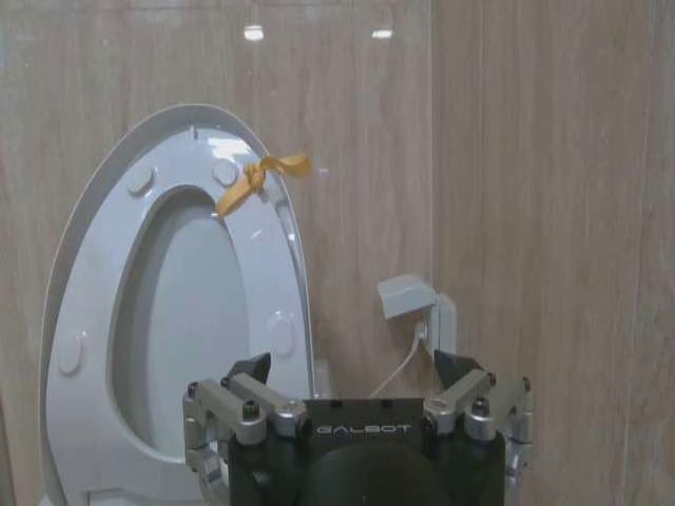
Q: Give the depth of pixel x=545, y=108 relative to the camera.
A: Around 39.3 cm.
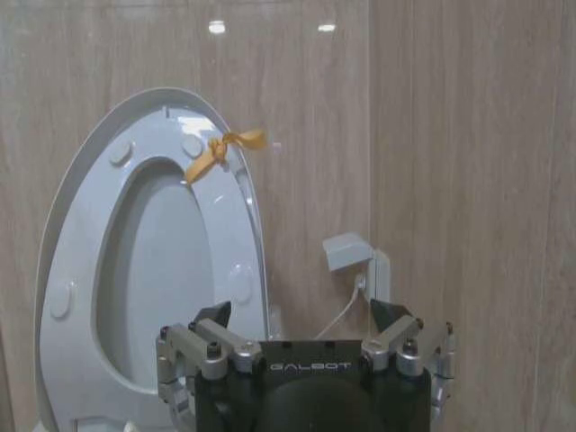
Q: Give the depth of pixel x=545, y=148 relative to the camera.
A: Around 28.1 cm.
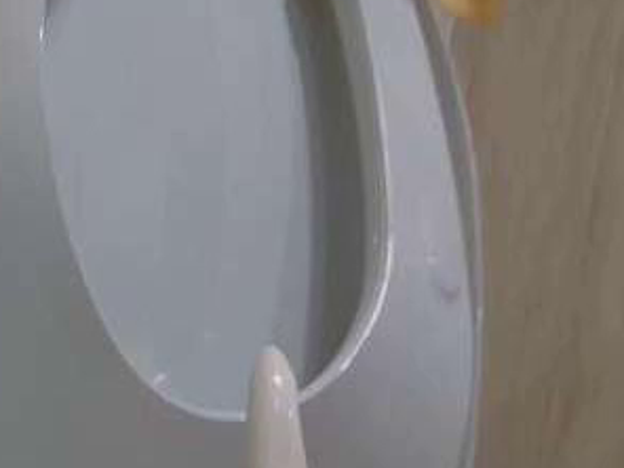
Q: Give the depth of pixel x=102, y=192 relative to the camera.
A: Around 32.2 cm.
